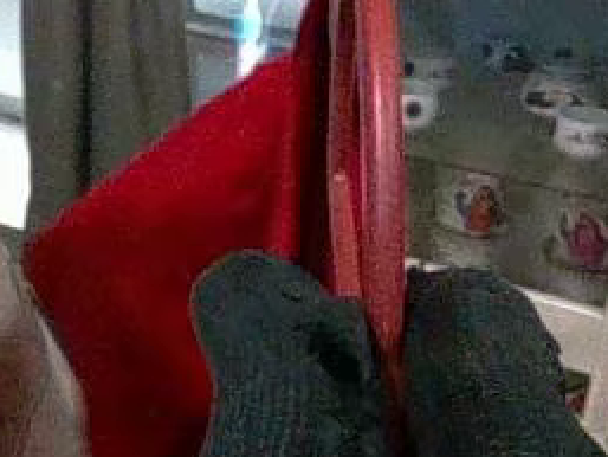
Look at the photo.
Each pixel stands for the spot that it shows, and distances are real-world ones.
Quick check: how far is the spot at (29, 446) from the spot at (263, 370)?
They're about 23.3 cm apart.

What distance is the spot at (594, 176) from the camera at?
83.7 cm from the camera.

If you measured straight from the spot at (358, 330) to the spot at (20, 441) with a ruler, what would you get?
Close to 22.9 cm.

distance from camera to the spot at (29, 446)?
Estimated at 28.8 cm.

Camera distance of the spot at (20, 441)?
Looks like 28.4 cm.

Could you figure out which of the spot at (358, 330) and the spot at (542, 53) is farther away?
It's the spot at (542, 53).

